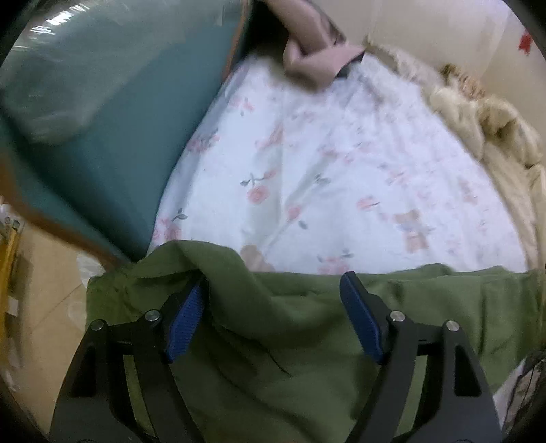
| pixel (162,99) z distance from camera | 13 centimeters |
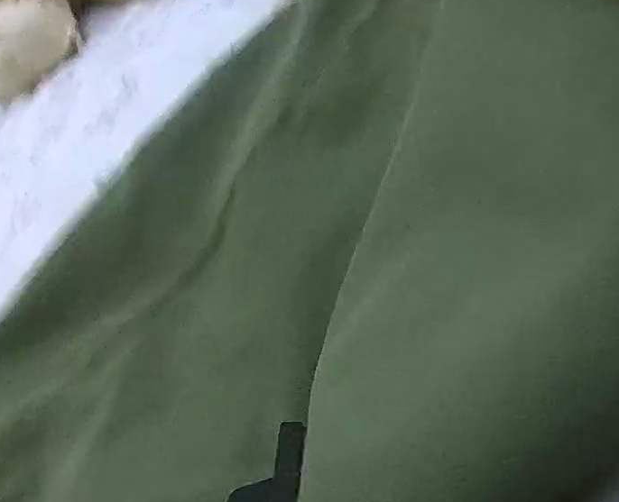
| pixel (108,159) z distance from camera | 30 centimeters |
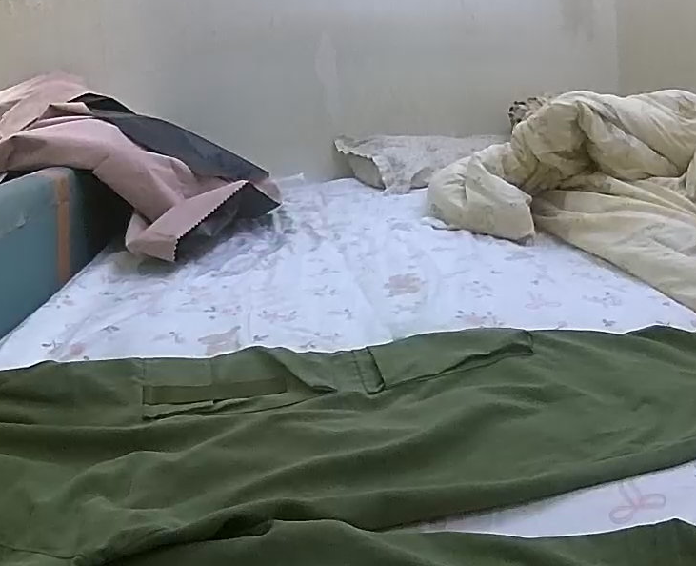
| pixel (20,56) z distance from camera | 155 centimeters |
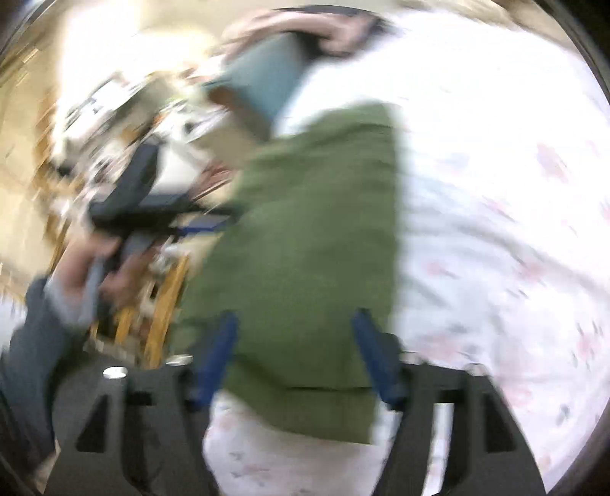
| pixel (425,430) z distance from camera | 4 centimeters |
